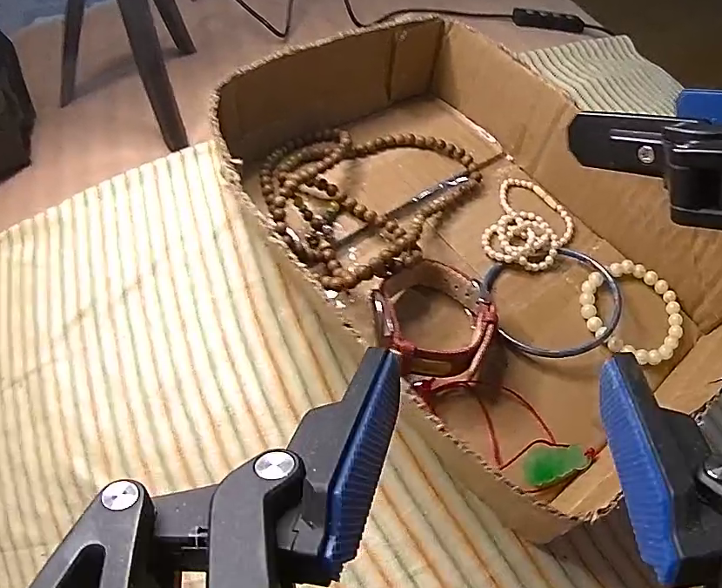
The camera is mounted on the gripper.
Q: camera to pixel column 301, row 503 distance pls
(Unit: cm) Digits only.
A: 8.3
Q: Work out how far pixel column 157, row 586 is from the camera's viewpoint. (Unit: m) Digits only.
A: 0.073
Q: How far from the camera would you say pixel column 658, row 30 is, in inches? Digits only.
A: 44.6
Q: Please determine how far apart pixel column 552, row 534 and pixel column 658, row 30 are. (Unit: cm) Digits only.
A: 142.6
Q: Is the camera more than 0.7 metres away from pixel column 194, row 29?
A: no
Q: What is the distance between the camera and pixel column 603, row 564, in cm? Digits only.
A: 19.6
